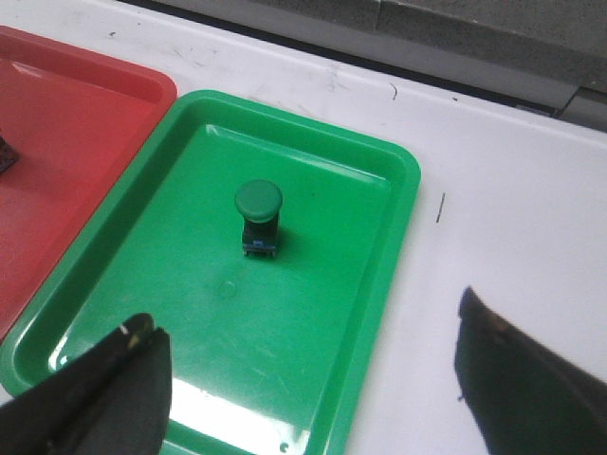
i need the depth for the surface at column 469, row 43
Answer:
48.5 centimeters
i need the depth for the surface at column 56, row 417
Answer:
7.1 centimeters
i need the depth for the surface at column 251, row 343
Answer:
37.9 centimeters
i need the depth for the surface at column 129, row 325
Answer:
10.2 centimeters
i need the depth for the surface at column 404, row 146
Answer:
50.3 centimeters
i need the depth for the surface at column 58, row 18
Answer:
58.4 centimeters
